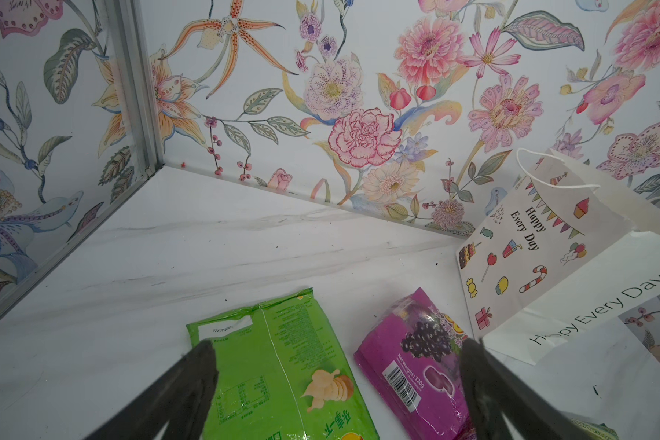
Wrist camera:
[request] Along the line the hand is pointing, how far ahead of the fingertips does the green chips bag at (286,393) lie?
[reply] 100mm
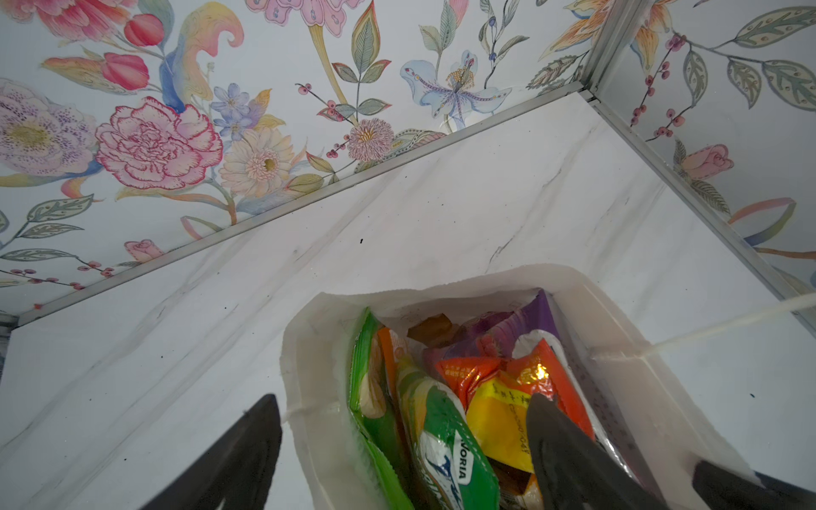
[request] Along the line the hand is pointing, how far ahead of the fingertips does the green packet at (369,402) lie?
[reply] 75mm
